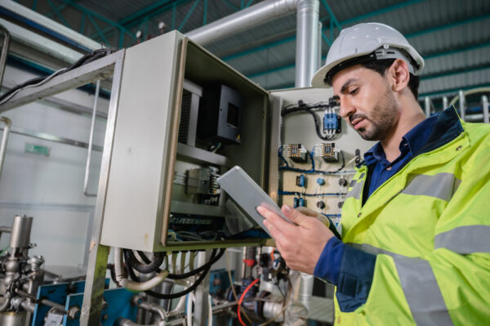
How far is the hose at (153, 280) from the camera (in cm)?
115.8
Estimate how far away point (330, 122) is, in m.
1.62
